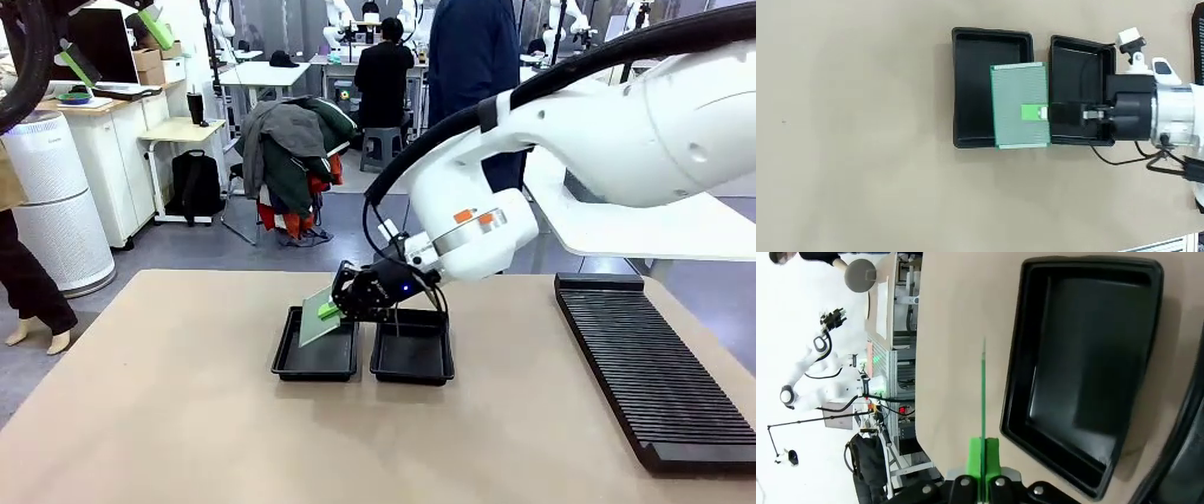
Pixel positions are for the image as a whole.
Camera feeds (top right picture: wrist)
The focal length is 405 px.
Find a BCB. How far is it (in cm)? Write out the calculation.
Location: (1019, 105)
Opposite edges: (1018, 63), (1023, 147)
Size in pixels = sqrt((1023 - 1018)^2 + (147 - 63)^2) = 84 px
True size ≈ 11.8 cm
Distance = focal length * true size / size in pixels = 405 * 11.8 / 84 = 56.9 cm
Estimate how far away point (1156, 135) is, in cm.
51.0
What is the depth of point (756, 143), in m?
0.52
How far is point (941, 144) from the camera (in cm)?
63.3
